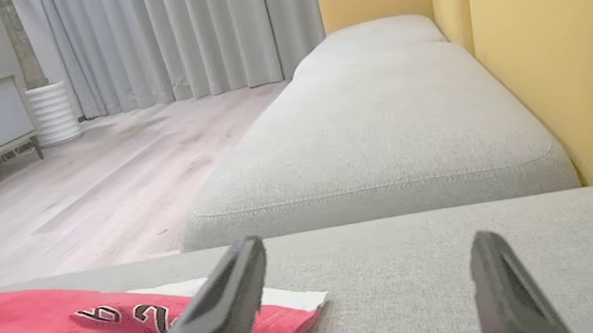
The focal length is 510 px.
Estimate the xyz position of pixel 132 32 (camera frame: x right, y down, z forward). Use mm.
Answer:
(-1198, -981, 4048)

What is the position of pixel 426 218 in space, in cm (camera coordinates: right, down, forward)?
(12.2, 4.9, 47.1)

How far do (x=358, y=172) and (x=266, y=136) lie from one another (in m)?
0.295

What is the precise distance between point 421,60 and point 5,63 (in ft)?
10.423

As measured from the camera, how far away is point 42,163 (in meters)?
3.061

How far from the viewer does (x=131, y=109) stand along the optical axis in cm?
425.1

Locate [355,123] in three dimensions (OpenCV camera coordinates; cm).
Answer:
(9.9, -7.0, 85.1)

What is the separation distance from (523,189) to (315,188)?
0.904 ft

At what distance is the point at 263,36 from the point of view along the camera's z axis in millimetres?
3891

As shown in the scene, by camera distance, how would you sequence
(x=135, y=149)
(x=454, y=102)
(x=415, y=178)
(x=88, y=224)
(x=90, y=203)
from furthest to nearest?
1. (x=135, y=149)
2. (x=90, y=203)
3. (x=88, y=224)
4. (x=454, y=102)
5. (x=415, y=178)

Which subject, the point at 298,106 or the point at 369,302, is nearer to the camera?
the point at 369,302

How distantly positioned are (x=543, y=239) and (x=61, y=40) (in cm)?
437.2

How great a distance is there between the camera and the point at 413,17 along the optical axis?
262.2 cm

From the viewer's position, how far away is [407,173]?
2.190ft

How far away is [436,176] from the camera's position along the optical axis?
0.653m

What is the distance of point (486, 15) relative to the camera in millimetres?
1303

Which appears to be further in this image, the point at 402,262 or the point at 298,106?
the point at 298,106

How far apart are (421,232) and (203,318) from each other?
1.200 ft

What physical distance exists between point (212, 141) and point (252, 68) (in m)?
1.503

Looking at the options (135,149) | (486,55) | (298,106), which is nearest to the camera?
(298,106)

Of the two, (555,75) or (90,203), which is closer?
(555,75)

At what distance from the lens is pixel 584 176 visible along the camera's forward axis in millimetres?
653

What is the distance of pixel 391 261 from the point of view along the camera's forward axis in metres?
0.389
